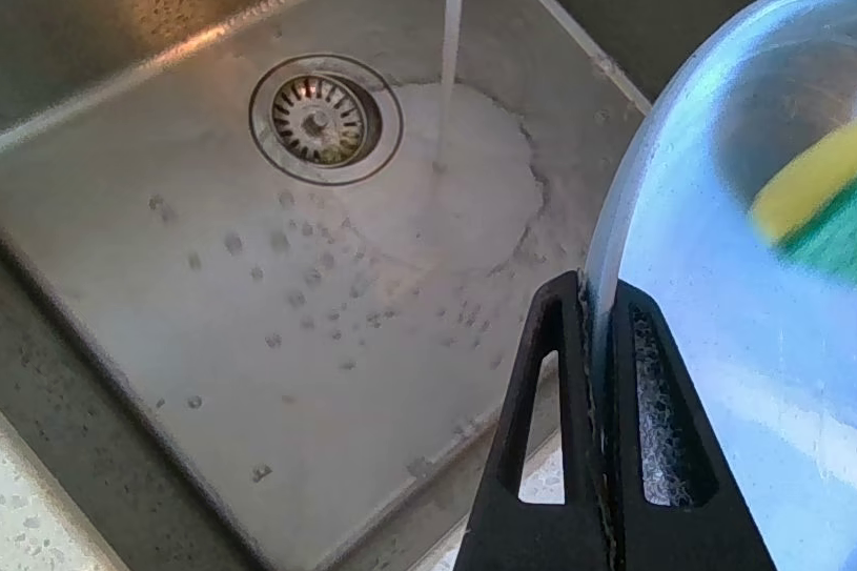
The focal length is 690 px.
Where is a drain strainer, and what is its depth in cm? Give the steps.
Pixel: (323, 100)
Endpoints: (250, 119), (400, 119)
Size in the image = 400 - 250 = 150 px
Physical size ≈ 12.3 cm
Depth = focal length · physical size / size in the image = 690 · 12.3 / 150 = 56.6 cm
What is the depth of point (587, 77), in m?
0.65
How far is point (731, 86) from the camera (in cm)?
16.6
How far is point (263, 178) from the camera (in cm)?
55.4
